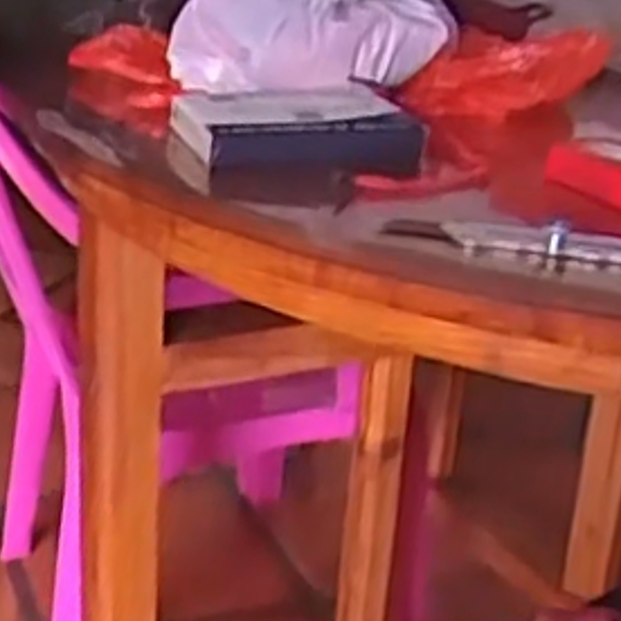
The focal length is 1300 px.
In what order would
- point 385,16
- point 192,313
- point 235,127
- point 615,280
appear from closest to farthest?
1. point 615,280
2. point 235,127
3. point 385,16
4. point 192,313

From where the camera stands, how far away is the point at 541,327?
60.8cm

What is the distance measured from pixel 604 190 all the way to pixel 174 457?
555 mm

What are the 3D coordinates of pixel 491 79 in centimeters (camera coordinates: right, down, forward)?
(11.7, -15.0, 87.2)

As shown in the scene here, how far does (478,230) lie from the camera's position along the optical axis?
650 mm

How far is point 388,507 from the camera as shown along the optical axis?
3.427 feet

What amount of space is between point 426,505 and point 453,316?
2.685 ft

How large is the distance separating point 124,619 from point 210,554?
20.03 inches

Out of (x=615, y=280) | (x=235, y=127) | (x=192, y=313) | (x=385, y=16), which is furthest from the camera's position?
(x=192, y=313)

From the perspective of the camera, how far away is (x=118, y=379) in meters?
0.894

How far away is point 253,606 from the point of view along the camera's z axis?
4.871 feet

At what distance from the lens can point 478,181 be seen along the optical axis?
766 millimetres

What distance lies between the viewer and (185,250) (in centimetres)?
72.9

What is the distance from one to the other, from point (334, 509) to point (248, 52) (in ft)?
3.155

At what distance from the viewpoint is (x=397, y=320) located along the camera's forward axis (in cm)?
64.8

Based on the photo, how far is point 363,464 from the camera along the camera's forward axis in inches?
41.04

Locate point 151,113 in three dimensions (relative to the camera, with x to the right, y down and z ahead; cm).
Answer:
(-10.3, -12.7, 84.4)

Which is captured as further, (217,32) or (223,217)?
(217,32)

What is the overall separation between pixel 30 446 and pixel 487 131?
671mm

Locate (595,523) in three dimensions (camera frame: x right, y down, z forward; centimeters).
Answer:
(26.1, 19.7, 121.6)

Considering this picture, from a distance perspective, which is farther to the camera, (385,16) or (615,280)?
(385,16)

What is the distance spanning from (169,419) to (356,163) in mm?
445
